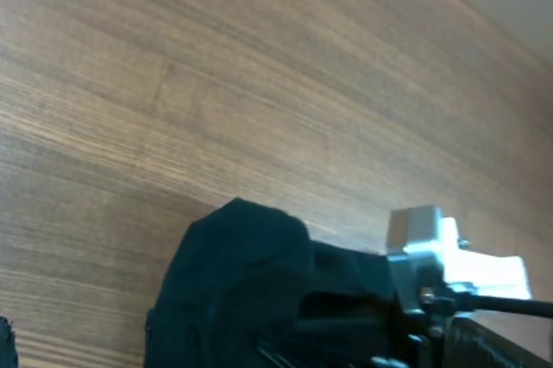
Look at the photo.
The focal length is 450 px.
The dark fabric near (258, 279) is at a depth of thirty-two centimetres.
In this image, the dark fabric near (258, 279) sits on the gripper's right.
